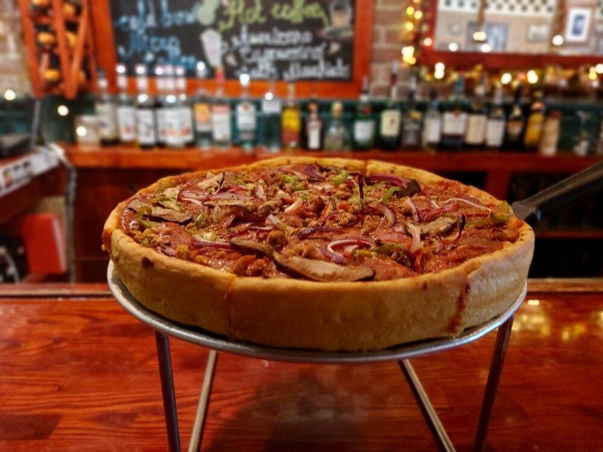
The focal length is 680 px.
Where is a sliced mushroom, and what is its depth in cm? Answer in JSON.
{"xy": [323, 269], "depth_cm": 55.7}
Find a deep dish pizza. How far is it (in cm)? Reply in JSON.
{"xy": [320, 254], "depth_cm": 59.5}
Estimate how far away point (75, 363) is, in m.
0.75
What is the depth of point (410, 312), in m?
0.53
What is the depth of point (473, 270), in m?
0.56
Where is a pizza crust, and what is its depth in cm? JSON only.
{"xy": [323, 301], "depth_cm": 52.4}
